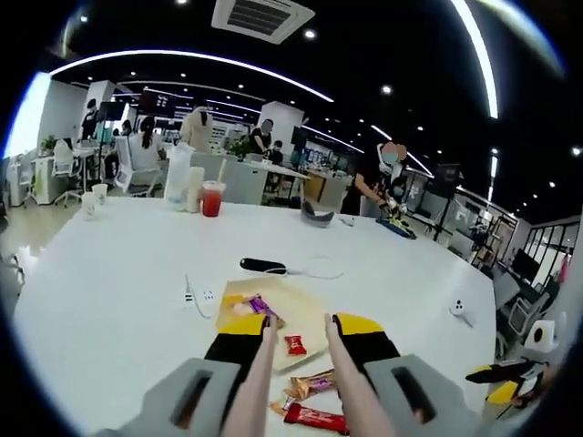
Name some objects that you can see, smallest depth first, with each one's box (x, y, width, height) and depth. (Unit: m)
- brown wrapped candy: [284, 369, 52, 32]; 0.201 m
- red candy bar: [284, 335, 23, 20]; 0.266 m
- purple wrapped candy: [247, 294, 38, 36]; 0.334 m
- beige plate: [215, 277, 113, 94]; 0.354 m
- red drink cup: [202, 181, 24, 37]; 0.640 m

